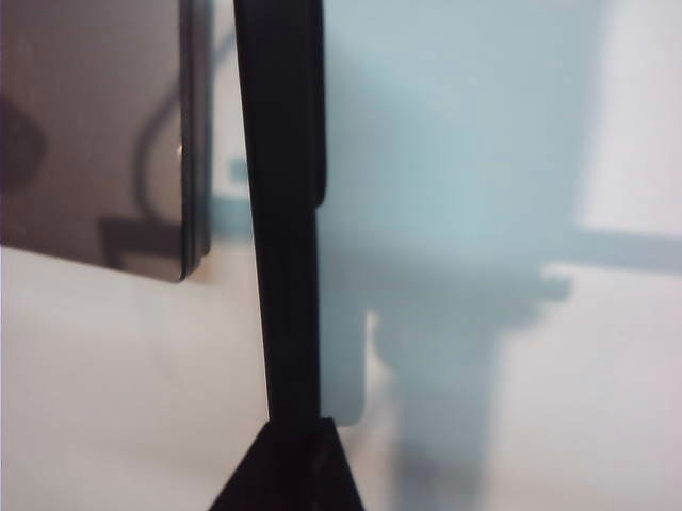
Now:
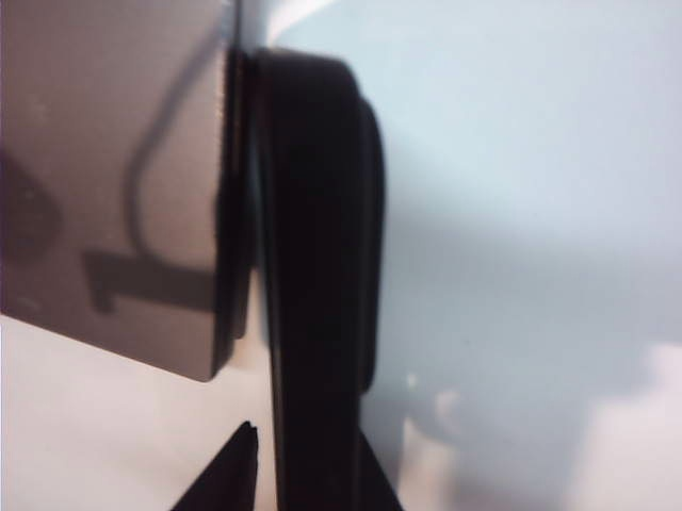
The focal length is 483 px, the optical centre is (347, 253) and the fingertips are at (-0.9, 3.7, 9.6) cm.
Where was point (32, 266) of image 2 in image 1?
[17, 193]
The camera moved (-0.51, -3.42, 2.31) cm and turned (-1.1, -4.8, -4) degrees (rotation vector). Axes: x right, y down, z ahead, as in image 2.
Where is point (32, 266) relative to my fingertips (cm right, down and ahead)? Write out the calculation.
Same point in image 1: (17, 193)
Lens distortion: small
Corrected for the turn = (17, 193) rotated by (1.1, 4.8, 4) degrees = (77, 166)
Parallax in y = 166 − 266 = -100 px
Pixels from centre = 166 − 253 = -87 px
Depth = (focal length × move down − pixels from centre × move ahead) / parallax = (483 × (-3.42) − (-87) × 2.31) / (-100) = (-1651.86 − (-200.97)) / (-100) = -1450.89 / (-100) = 14.5 cm
Right of the camera = (x − centre x) × depth / focal length = (32 − 347) × 14.5 / 483 = -9.5 cm
Down from the camera = (y − centre y) × depth / focal length = (266 − 253) × 14.5 / 483 = 0.4 cm
Offset = (right, down, depth) − fingertips = (-9.5, 0.4, 14.5) − (-0.9, 3.7, 9.6) = (-8.6, -3.3, 4.9) cm
If I closed now, would that point be between the fingertips? no
